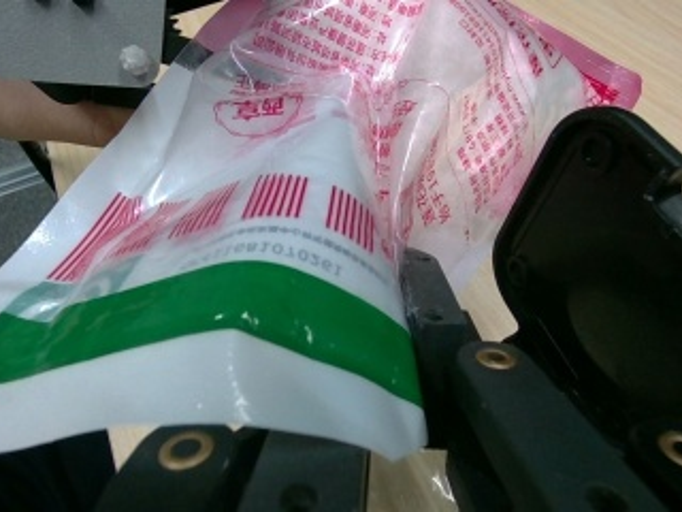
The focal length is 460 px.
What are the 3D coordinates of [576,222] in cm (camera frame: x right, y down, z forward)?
(4.9, -0.7, 9.6)

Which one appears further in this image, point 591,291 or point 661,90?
point 661,90

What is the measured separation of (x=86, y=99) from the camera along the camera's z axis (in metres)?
0.157

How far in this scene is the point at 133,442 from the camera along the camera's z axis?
22.4 centimetres

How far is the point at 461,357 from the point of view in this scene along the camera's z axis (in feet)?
0.237

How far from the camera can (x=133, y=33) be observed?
0.091 m

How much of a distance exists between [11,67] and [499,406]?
0.103 meters

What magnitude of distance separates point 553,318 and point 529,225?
2.4 cm

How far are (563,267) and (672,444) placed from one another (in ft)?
0.175

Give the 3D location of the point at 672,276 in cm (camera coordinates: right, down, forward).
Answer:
(5.6, 0.3, 7.7)

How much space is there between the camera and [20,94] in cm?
16.1

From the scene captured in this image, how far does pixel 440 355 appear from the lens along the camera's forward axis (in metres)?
0.079

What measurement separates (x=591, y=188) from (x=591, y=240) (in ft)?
0.034

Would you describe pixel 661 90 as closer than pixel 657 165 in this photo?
No

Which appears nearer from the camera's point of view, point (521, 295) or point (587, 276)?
point (587, 276)

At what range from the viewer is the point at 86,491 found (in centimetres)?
30.8

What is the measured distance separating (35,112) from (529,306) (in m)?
0.176

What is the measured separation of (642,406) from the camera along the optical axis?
0.293ft

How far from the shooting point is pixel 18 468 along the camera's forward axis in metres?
0.300

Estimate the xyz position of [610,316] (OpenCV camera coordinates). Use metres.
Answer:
(0.054, 0.012, 0.092)

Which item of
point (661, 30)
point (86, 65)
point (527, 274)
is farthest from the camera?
point (661, 30)

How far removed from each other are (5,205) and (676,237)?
143.1 centimetres

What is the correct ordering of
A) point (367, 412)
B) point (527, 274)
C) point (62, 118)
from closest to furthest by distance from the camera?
1. point (367, 412)
2. point (527, 274)
3. point (62, 118)
